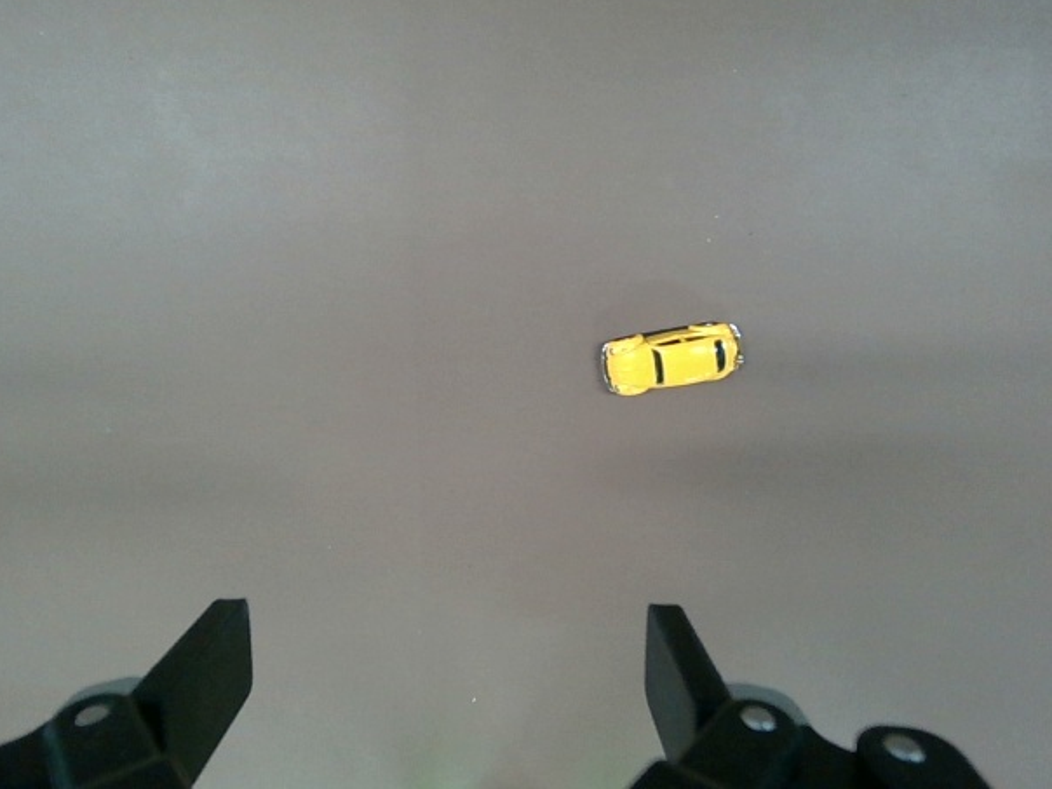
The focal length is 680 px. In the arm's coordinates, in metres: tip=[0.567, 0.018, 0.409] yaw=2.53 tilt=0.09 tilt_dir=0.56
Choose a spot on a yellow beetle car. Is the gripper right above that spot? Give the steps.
Yellow beetle car: pixel (690, 354)
Where the gripper would land: (499, 345)
Error right in the picture ≈ 0.152 m
Error up in the picture ≈ -0.002 m
Picture right, in the arm's axes = (cos(yaw), sin(yaw)) = (cos(2.53), sin(2.53)) = (-0.819, 0.574)
Picture up, in the arm's axes = (-sin(yaw), cos(yaw)) = (-0.574, -0.819)
Move = error right · picture right + error up · picture up = 0.152 · (-0.819, 0.574) + (-0.002) · (-0.574, -0.819) = (-0.123, 0.089) m
Target = tip + move = (0.567, 0.018) + (-0.123, 0.089) = (0.444, 0.107) m
Length of the move = √((-0.123)² + 0.089²) = 0.152 m
Lined up (within 0.02 m)? 0.152 ≥ 0.02, so no
